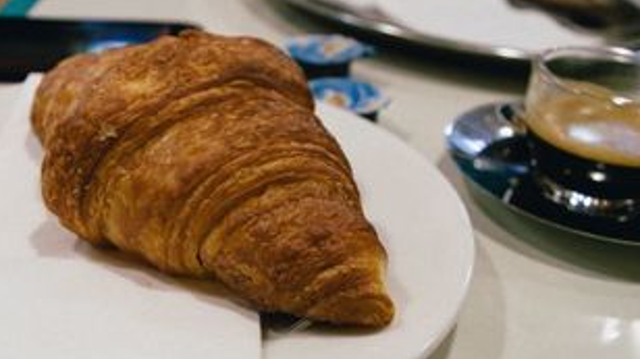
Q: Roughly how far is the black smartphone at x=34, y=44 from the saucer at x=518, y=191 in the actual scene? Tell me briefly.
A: Approximately 25.0 centimetres.
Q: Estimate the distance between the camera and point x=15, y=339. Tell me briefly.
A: Close to 26.7 centimetres.
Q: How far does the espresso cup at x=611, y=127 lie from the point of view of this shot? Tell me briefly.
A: 36.5 centimetres from the camera.
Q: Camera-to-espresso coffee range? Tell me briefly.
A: Roughly 36.1 centimetres from the viewpoint.
